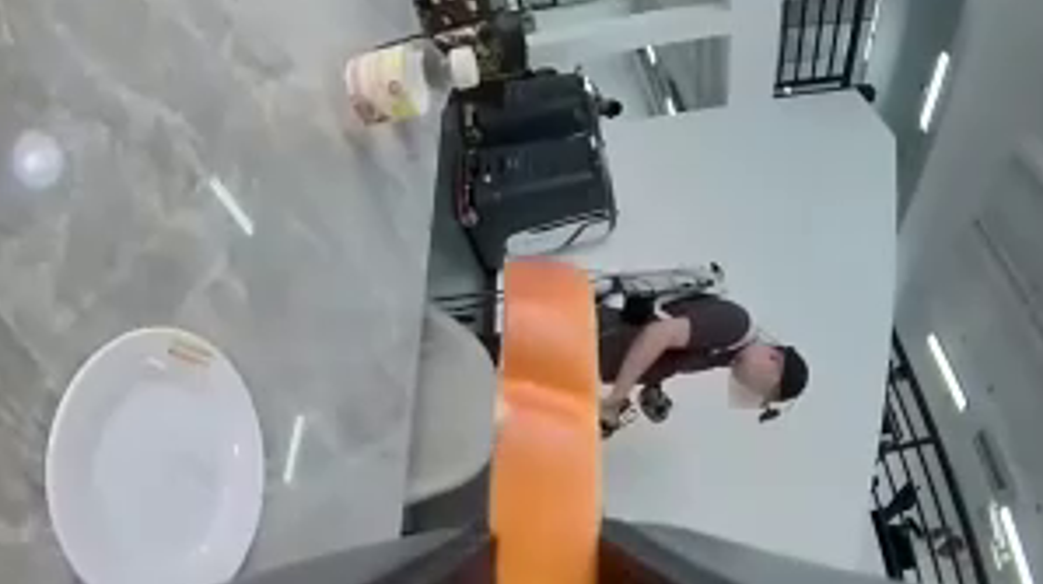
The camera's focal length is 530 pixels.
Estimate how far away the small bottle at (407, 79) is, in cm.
54.2
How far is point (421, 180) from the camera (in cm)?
78.3
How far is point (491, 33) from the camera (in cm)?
59.2
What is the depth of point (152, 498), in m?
0.230
